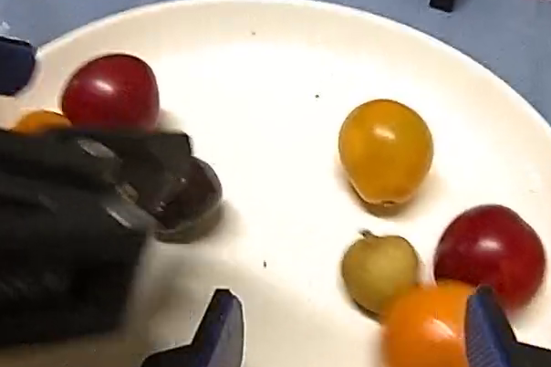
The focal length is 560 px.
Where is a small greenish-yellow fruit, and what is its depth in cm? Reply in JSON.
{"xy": [379, 270], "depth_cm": 17.6}
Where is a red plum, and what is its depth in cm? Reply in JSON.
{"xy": [491, 253], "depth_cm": 17.4}
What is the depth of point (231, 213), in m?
0.212
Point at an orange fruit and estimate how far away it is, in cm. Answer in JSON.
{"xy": [423, 341], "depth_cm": 15.1}
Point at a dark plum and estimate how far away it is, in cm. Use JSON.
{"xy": [192, 204], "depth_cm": 18.2}
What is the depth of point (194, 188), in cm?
18.3
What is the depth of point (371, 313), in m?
0.190
